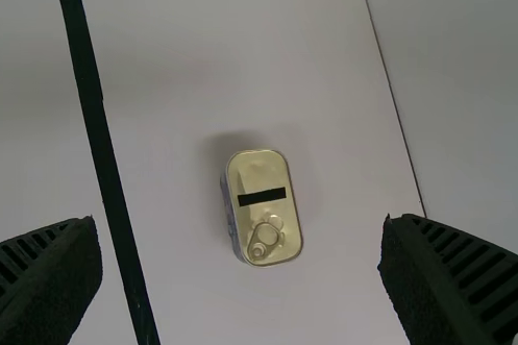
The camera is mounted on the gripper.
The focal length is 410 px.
[request] What gripper opening do I need for the tin?
[reply] Approximately 0.060 m
[request] how long the tin is?
[reply] Approximately 0.099 m
[request] Give me the range from the camera to the tin.
[reply] Approximately 0.350 m
